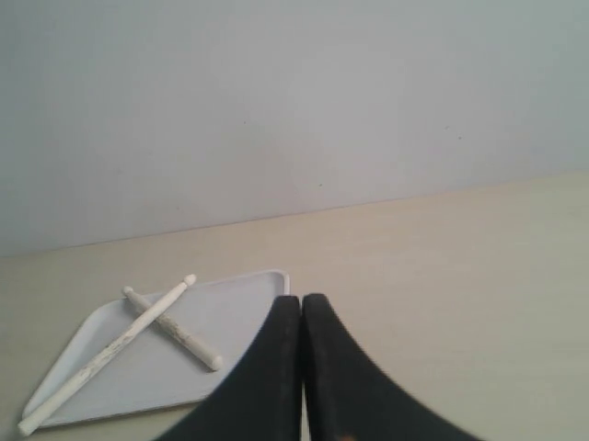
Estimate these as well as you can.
Range to the point at x=487, y=412? Report lengths in centimetres.
Answer: about 34.1cm
What is the depth value of the tray at x=238, y=316? Report lengths in centimetres.
Answer: about 51.2cm
If I'm looking through this camera, how far away is the drumsticks at x=105, y=358? Report lengths in centimetres.
Answer: about 47.6cm
